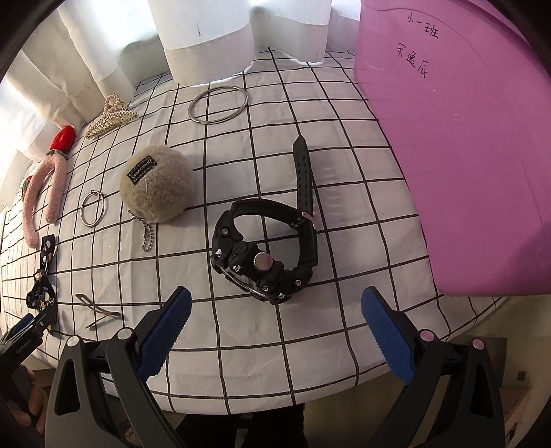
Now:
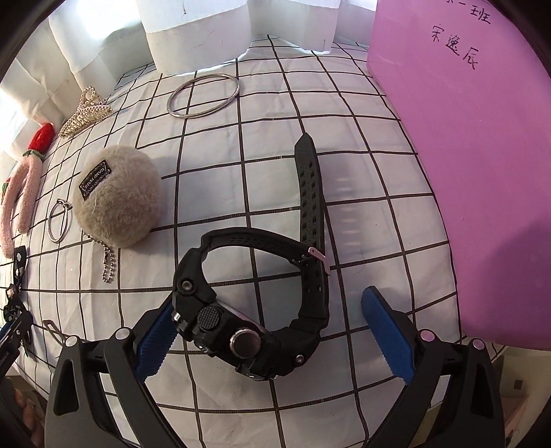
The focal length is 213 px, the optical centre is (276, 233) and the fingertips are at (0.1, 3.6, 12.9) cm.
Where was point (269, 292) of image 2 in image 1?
[276, 248]
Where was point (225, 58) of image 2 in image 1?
[233, 71]
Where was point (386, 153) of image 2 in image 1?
[365, 147]
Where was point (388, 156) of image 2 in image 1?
[367, 150]
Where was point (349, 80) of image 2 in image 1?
[337, 87]
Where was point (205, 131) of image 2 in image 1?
[223, 135]
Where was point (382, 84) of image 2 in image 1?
[365, 90]
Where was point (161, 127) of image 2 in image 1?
[185, 131]
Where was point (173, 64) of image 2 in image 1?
[190, 77]
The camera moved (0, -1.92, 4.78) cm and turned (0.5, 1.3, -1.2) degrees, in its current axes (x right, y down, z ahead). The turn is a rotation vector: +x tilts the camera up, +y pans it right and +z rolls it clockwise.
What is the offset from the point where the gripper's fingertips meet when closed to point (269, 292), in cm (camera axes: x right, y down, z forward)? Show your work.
Match in image 1: (276, 248)
Lens distortion: small
With the camera's turn undone = (276, 248) rotated by (-0.5, -1.3, 1.2) degrees = (271, 250)
Disparity in y = 250 − 292 = -42 px
Pixels from centre = 250 − 233 = 17 px
Depth = (focal length × move down − pixels from centre × move ahead) ÷ disparity = (213 × (-1.92) − 17 × 4.78) ÷ (-42) = (-408.96 − 81.26) ÷ (-42) = -490.22 ÷ (-42) = 11.7 cm
Right of the camera = (x − centre x) × depth ÷ focal length = (269 − 276) × 11.7 ÷ 213 = -0.4 cm
Down from the camera = (y − centre y) × depth ÷ focal length = (292 − 233) × 11.7 ÷ 213 = 3.2 cm
From the fingertips = (right, down, depth) − fingertips = (-0.4, 3.2, 11.7) − (0.1, 3.6, 12.9) = (-0.5, -0.4, -1.2) cm
Between the fingers? yes
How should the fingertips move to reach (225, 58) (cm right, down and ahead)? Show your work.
Match in image 1: (233, 71)
Lens distortion: too large to triangulate
Depth by eye ≈ 17.2 cm
Right of the camera ≈ -5.7 cm
Down from the camera ≈ -19.6 cm
From the fingertips = (right, down, depth) − fingertips = (-5.7, -19.6, 17.2) − (0.1, 3.6, 12.9) = (-5.8, -23.2, 4.3) cm
Between the fingers? no
